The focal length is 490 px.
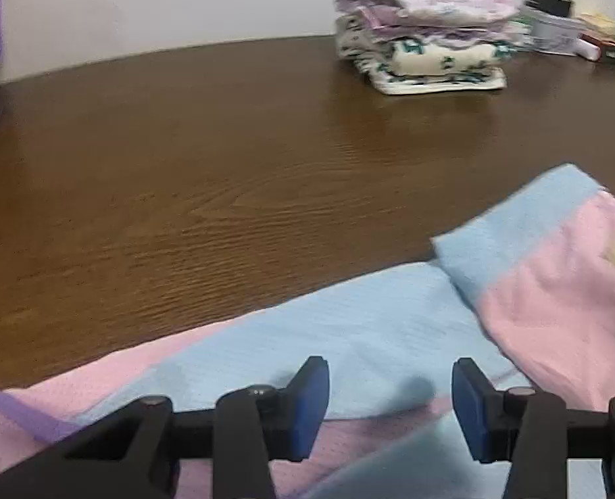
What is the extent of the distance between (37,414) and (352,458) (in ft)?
0.405

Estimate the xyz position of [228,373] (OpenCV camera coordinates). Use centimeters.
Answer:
(-3.2, 4.8, 18.7)

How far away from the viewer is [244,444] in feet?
0.267

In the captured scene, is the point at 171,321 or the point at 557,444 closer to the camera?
the point at 557,444

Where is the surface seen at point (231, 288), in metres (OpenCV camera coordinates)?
(-0.037, 0.019, 0.233)

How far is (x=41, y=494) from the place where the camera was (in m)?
0.060

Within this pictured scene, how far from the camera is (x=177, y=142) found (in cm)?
34.6

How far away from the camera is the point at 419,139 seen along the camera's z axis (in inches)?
14.54

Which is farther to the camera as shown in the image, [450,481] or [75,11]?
[75,11]

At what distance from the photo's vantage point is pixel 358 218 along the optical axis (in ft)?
0.925

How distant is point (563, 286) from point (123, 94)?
40.0 centimetres

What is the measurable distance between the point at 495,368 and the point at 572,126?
34.8 cm

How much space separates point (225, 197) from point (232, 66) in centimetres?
25.0

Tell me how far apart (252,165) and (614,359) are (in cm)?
24.7

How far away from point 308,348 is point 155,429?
11.6 centimetres

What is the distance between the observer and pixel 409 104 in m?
0.425

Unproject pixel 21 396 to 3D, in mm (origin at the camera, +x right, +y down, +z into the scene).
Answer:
(-121, 58, 171)

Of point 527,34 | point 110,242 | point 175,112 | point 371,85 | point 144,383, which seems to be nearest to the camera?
point 144,383

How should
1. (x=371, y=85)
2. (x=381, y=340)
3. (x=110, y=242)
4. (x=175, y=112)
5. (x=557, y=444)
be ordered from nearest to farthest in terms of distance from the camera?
(x=557, y=444) < (x=381, y=340) < (x=110, y=242) < (x=175, y=112) < (x=371, y=85)

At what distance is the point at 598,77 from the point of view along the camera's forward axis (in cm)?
60.3

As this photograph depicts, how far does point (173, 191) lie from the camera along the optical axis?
296mm

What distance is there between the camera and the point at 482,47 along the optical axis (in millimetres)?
449

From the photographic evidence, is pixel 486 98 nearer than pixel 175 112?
No
